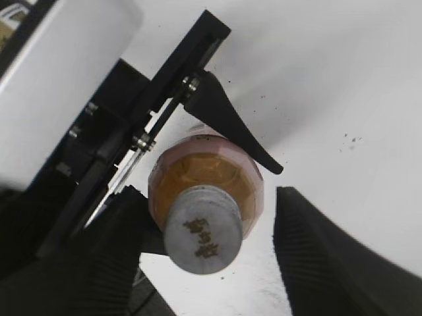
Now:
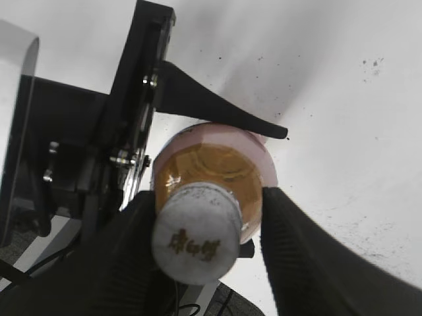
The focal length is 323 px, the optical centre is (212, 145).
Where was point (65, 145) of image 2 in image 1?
[103, 111]
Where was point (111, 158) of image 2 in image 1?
[134, 137]
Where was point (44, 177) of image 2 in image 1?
[70, 131]
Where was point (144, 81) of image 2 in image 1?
[184, 81]
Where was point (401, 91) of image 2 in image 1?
[365, 170]
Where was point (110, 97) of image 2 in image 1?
[150, 84]
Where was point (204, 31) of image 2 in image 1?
[224, 53]
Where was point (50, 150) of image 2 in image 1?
[86, 109]
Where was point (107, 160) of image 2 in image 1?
[129, 137]
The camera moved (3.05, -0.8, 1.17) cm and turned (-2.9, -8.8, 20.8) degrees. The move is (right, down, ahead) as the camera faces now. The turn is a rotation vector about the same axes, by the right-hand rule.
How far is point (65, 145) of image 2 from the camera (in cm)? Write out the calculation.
In image 1: (103, 111)
Lens distortion: small
Corrected for the turn = (103, 111) rotated by (2.9, 8.8, -20.8) degrees = (147, 127)
Disparity in x = 147 - 65 = 82 px
Pixels from centre = 147 - 212 = -65 px
Depth = (focal length * move right - pixels from centre * move ahead) / disparity = (323 * 3.05 - (-65) * 1.17) / 82 = (985.15 - (-76.05)) / 82 = 1061.2 / 82 = 12.9 cm
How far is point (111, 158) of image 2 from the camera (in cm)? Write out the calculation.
In image 1: (134, 137)
Lens distortion: small
Corrected for the turn = (134, 137) rotated by (2.9, 8.8, -20.8) degrees = (183, 140)
Disparity in x = 183 - 111 = 72 px
Pixels from centre = 183 - 212 = -29 px
Depth = (focal length * move right - pixels from centre * move ahead) / disparity = (323 * 3.05 - (-29) * 1.17) / 72 = (985.15 - (-33.93)) / 72 = 1019.08 / 72 = 14.2 cm
